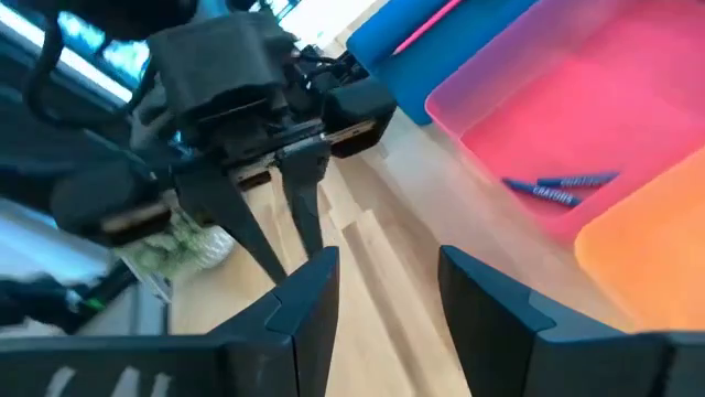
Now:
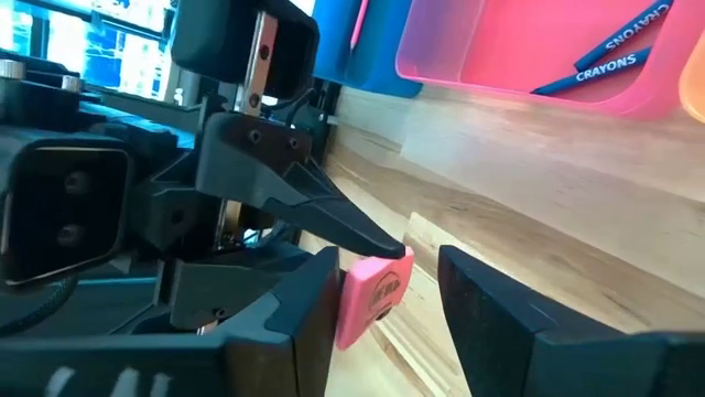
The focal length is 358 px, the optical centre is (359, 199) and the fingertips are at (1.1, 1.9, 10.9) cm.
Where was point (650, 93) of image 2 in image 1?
[565, 228]
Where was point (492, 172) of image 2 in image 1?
[443, 215]
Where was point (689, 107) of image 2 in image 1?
[576, 250]
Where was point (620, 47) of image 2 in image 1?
[566, 188]
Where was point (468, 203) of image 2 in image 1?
[414, 228]
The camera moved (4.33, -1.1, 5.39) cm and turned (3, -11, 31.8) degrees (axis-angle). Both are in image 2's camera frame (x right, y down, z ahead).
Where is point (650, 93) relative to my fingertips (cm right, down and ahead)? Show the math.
Match in image 1: (565, 228)
Lens distortion: small
Corrected for the turn = (565, 228) rotated by (-3, 11, -31.8) degrees = (652, 102)
Disparity in y = 102 - 93 = 9 px, too small to triangulate
Depth by eye: about 16.2 cm
Right of the camera: about 13.4 cm
Down from the camera: about -4.9 cm
From the fingertips = (right, down, depth) - fingertips = (13.4, -4.9, 16.2) - (1.1, 1.9, 10.9) = (12.3, -6.8, 5.3) cm
If I closed now, would that point be between the fingertips? no
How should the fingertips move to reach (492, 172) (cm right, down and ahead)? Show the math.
Match in image 1: (443, 215)
Lens distortion: small
Corrected for the turn = (443, 215) rotated by (-3, 11, -31.8) degrees = (517, 165)
Disparity in x = 517 - 492 = 25 px
Pixels from centre = 517 - 359 = 158 px
Depth = (focal length * move right - pixels from centre * move ahead) / disparity = (358 * 4.33 - 158 * 5.39) / 25 = (1550.14 - 851.62) / 25 = 698.52 / 25 = 27.9 cm
Right of the camera = (x - centre x) * depth / focal length = (492 - 359) * 27.9 / 358 = 10.4 cm
Down from the camera = (y - centre y) * depth / focal length = (172 - 199) * 27.9 / 358 = -2.1 cm
From the fingertips = (right, down, depth) - fingertips = (10.4, -2.1, 27.9) - (1.1, 1.9, 10.9) = (9.3, -4.0, 17.0) cm
If I closed now, would that point be between the fingertips? no
